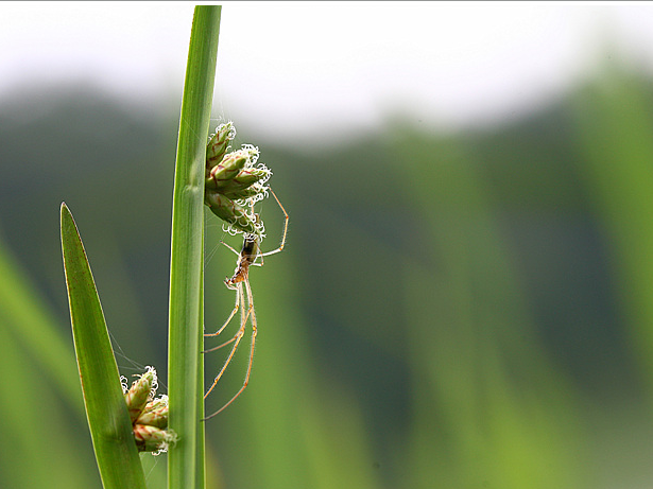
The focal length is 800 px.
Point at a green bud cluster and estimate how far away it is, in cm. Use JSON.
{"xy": [235, 181], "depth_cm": 12.1}
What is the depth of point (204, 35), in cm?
11.5
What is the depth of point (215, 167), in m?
0.122
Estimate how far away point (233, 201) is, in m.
0.123
